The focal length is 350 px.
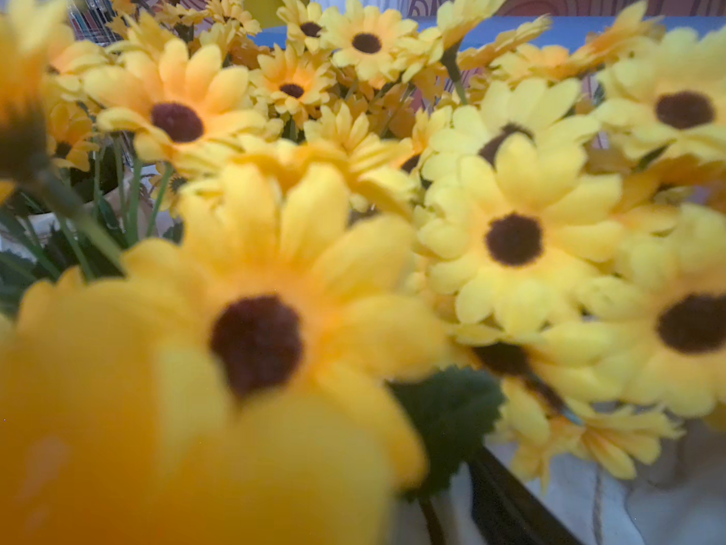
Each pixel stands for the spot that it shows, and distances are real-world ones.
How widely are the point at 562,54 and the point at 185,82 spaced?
11.2 centimetres

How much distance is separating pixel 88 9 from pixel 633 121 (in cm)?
48.7

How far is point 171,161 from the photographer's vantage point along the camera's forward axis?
0.07 metres

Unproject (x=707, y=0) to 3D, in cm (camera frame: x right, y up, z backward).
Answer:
(37.3, 28.1, -44.4)

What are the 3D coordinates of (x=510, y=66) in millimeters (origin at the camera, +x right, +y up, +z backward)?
(45, 60, -116)

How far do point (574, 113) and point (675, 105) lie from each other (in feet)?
0.06

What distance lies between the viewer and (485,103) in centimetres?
10.8

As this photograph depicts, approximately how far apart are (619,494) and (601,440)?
11.1cm

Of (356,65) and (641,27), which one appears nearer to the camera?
(641,27)

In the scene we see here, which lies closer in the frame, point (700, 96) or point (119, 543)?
point (119, 543)

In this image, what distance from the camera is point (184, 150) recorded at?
0.07 m

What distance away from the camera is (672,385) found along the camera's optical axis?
0.08 meters

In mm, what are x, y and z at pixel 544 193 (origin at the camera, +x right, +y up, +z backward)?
(41, 17, -88)

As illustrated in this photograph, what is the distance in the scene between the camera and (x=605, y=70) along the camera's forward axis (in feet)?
0.32

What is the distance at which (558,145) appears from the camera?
9.1 centimetres

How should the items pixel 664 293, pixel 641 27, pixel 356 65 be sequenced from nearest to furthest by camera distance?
pixel 664 293 → pixel 641 27 → pixel 356 65

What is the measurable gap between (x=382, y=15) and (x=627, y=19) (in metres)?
0.08

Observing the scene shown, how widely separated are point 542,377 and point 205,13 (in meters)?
0.26

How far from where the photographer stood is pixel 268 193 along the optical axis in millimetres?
60

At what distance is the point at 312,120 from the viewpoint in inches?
5.84

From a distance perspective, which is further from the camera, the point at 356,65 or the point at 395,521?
the point at 356,65

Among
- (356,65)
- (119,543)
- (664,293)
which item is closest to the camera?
(119,543)

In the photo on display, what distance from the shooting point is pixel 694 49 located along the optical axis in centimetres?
9.5
